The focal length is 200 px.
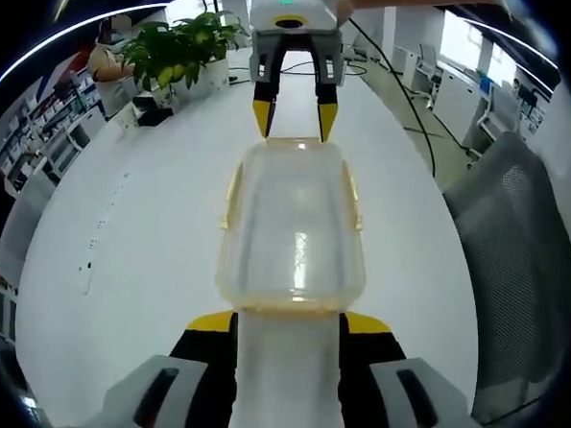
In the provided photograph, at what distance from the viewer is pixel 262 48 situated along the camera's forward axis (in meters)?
0.16

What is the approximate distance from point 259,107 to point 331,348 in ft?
0.85

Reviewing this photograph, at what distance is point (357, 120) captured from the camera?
0.38m

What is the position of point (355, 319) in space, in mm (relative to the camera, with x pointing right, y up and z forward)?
(38, -56, 94)

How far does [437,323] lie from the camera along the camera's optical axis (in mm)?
156

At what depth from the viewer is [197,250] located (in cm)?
22.9

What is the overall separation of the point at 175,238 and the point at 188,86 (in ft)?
1.54

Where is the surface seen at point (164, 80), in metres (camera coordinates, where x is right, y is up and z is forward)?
(-0.312, 0.347, 0.368)

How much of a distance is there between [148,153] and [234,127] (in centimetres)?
21.3

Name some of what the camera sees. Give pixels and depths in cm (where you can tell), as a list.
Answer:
- white table [130,242]: 24.0 cm
- potted plant [178,50]
- grey mesh chair [524,261]

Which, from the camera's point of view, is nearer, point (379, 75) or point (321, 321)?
point (321, 321)

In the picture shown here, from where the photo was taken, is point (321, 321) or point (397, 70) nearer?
point (321, 321)

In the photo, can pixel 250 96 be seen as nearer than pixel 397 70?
Yes

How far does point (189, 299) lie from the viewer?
0.19 meters

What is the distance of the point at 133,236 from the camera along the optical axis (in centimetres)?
24.6

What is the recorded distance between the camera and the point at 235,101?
475 millimetres

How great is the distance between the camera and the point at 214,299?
19.4 cm

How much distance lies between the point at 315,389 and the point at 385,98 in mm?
3128
